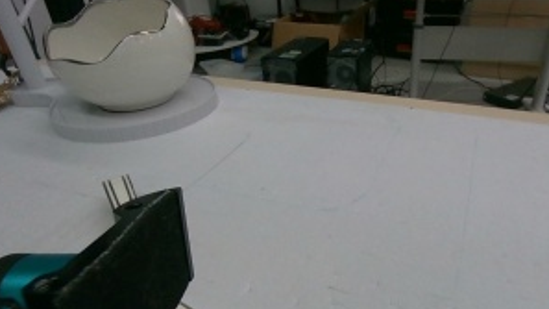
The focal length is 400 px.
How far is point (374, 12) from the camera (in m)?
2.73
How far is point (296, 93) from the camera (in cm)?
51.0
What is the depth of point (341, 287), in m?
0.22
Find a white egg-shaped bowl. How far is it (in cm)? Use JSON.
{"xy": [119, 52], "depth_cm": 34.7}
